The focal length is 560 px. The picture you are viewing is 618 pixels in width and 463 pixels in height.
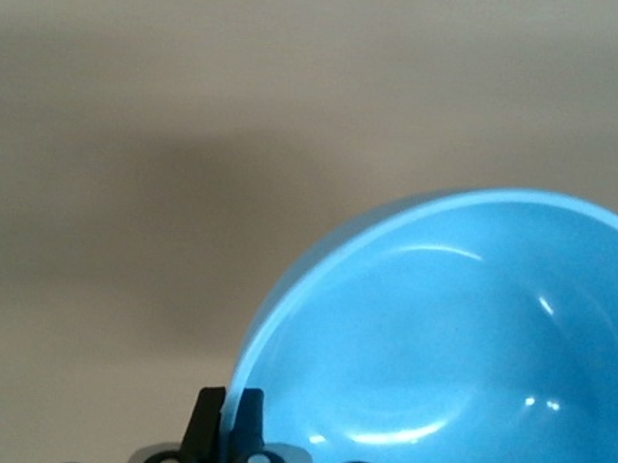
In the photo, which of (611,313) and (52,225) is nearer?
(611,313)

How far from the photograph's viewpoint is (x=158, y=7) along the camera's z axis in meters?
0.259

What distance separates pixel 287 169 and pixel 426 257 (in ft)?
0.471

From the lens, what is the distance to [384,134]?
1.005ft

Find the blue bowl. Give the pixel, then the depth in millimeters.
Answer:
(491, 361), 186 millimeters

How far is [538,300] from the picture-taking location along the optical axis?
17.8 centimetres

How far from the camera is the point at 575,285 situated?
6.60 inches

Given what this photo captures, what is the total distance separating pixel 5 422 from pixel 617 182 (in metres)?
0.402

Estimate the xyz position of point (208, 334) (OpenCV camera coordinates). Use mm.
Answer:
(-61, 62, 336)

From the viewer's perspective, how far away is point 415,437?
7.50 inches

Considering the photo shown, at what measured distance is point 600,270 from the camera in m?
0.158

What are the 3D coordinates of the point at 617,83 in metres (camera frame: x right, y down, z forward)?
(0.172, -0.083, 0.320)

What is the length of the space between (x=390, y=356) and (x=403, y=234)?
0.139 ft

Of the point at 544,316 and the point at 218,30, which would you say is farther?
the point at 218,30

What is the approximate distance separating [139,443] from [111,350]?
0.075 meters

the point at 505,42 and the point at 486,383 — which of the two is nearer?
the point at 486,383

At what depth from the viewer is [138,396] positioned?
345mm

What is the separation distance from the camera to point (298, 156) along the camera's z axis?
0.302m
